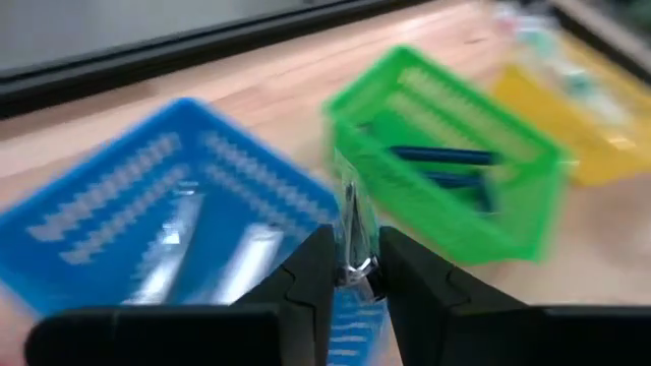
Need to know how much deeper the spot at <567, 75> is than the spot at <194, 160>. (Unit: inches) Use a full sentence.
Answer: Along the optical axis, the spot at <567, 75> lies beyond the spot at <194, 160> by 3.5 inches.
Depth of the spot at <248, 203> from the viewer? (Unit: inches) Use a full sentence.
Answer: Along the camera's viewing axis, the spot at <248, 203> is 8.0 inches out.
the spot at <91, 131> further from lens than the spot at <19, 330>
Return a boolean.
Answer: True
Compute the depth of the spot at <597, 207> in camera coordinates. (Unit: inches) Use a full sentence.
Answer: In camera coordinates, the spot at <597, 207> has a depth of 11.7 inches.
Tell me how far into the scene the spot at <612, 285> sits, measured from the camera. (Unit: inches) Use a full sentence.
Answer: Measured from the camera, the spot at <612, 285> is 10.1 inches away.
Give the 3D distance separating the spot at <91, 131> and the spot at <612, 285>. (Unit: inches) Use a full sentence.
Answer: Measured in 3D, the distance from the spot at <91, 131> to the spot at <612, 285> is 15.7 inches.
